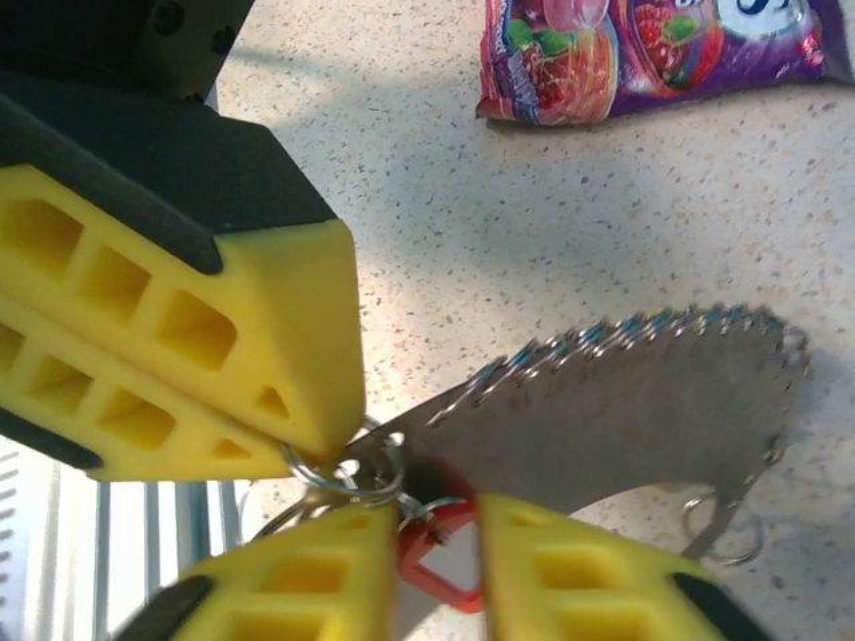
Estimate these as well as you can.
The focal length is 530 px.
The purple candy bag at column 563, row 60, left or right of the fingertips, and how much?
About 61 millimeters right.
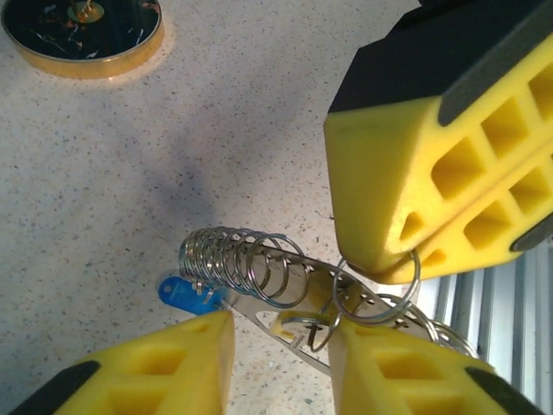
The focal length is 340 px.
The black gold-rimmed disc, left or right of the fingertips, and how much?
About 183 millimeters left.
